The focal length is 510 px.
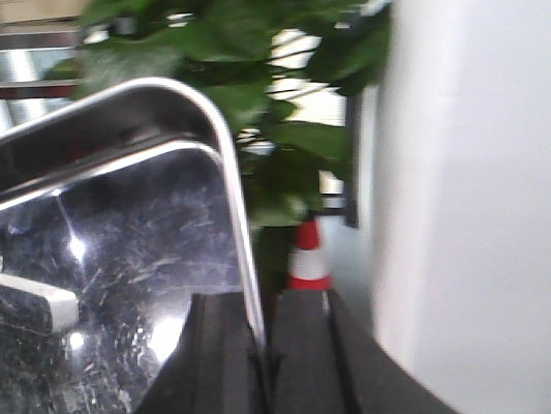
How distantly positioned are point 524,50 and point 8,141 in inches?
22.50

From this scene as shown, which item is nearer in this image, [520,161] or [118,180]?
[118,180]

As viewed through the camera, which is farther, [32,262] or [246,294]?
[32,262]

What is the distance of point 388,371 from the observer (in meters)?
0.081

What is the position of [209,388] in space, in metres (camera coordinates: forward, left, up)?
(0.081, 0.010, -0.028)

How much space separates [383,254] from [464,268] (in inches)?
14.50

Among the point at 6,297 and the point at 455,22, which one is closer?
the point at 6,297

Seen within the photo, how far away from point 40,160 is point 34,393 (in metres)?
0.081

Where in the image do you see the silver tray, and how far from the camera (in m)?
[90, 297], 0.165 m

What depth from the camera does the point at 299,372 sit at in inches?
3.38

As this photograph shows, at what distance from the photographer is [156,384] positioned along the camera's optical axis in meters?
0.084

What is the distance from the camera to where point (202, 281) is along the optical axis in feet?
0.508

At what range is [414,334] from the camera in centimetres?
82.3

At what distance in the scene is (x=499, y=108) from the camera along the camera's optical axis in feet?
2.073

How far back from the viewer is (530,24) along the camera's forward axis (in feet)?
1.830

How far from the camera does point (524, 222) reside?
2.305 ft

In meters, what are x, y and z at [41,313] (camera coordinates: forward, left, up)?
(0.173, 0.079, -0.036)

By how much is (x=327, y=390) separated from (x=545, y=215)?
2.313 ft
